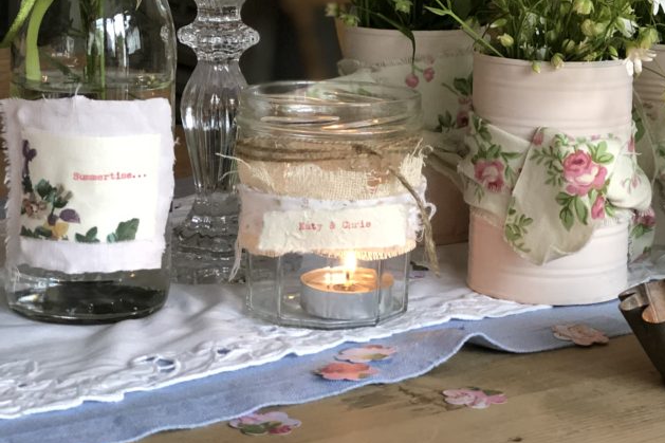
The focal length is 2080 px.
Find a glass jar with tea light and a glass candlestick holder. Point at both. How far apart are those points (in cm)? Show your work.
Glass jar with tea light: pixel (329, 199), depth ≈ 90.6 cm
Glass candlestick holder: pixel (215, 98), depth ≈ 98.2 cm
Offset across the image ≈ 6.8 cm
Depth offset = 98.2 − 90.6 = 7.6 cm
Straight-line distance = √(offset across the image² + depth offset²) = √(6.8² + 7.6²) = 10.2 cm
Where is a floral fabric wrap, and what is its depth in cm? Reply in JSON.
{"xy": [550, 185], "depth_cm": 95.1}
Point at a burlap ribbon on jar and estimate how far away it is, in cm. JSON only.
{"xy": [333, 197], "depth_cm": 90.7}
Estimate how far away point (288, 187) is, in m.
0.909
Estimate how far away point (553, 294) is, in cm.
96.2
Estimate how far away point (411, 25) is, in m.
1.049
